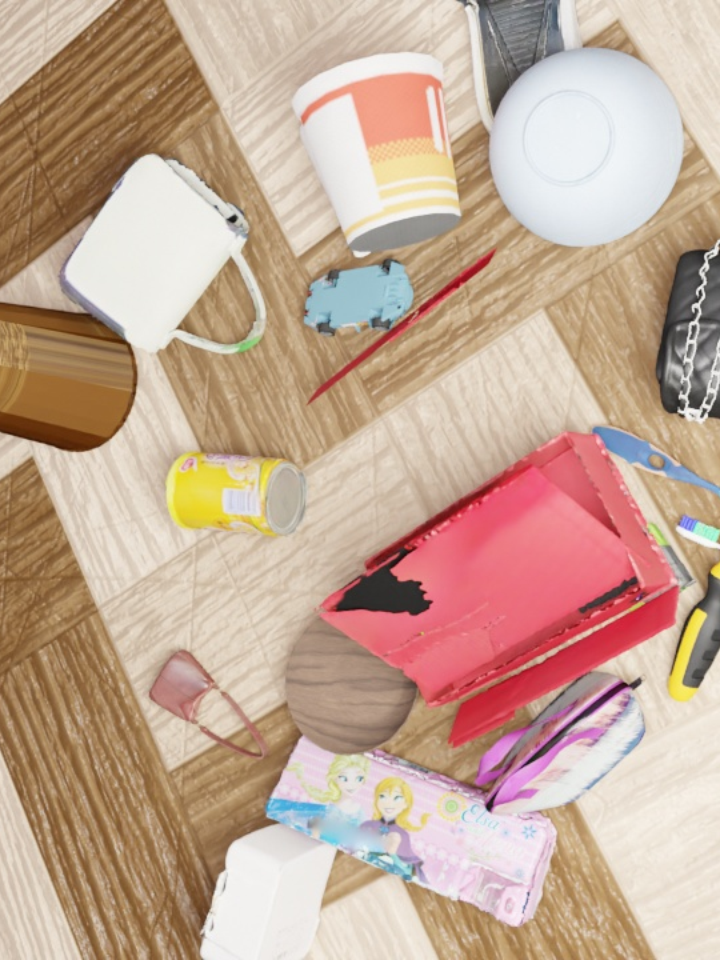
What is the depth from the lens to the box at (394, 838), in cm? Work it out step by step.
Opposite edges: (285, 767), (544, 880)
Real size across the view ~ 22.3 cm
Size in the image = sqrt((544 - 285)**2 + (880 - 767)**2) = 283 px
Focal length ~ 1220 px
Distance from the camera = focal length * real size / size in the image = 1220 * 22.3 / 283 = 96.1 cm
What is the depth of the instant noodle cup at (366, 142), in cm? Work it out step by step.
Opposite edges: (359, 59), (407, 246)
Real size across the view ~ 15.5 cm
Size in the image = sqrt((407 - 359)**2 + (246 - 59)**2) = 193 px
Distance from the camera = focal length * real size / size in the image = 1220 * 15.5 / 193 = 98.0 cm
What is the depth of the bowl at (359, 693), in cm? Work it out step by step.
Opposite edges: (288, 654), (400, 729)
Real size across the view ~ 11.0 cm
Size in the image = sqrt((400 - 288)**2 + (729 - 654)**2) = 135 px
Distance from the camera = focal length * real size / size in the image = 1220 * 11.0 / 135 = 99.4 cm
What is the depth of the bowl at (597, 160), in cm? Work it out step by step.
Opposite edges: (584, 47), (584, 247)
Real size across the view ~ 14.9 cm
Size in the image = 247 - 47 = 200 px
Distance from the camera = focal length * real size / size in the image = 1220 * 14.9 / 200 = 90.9 cm
